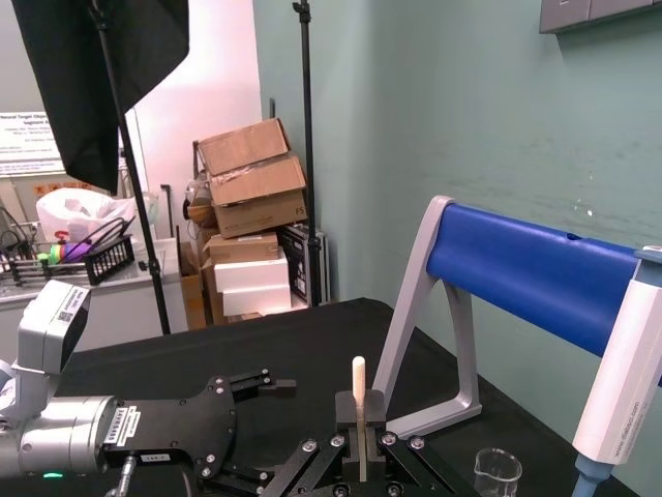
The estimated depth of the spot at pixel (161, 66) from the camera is 41.6 inches.
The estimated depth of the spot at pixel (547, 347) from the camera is 31.3 inches.
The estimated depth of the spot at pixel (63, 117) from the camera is 35.4 inches.
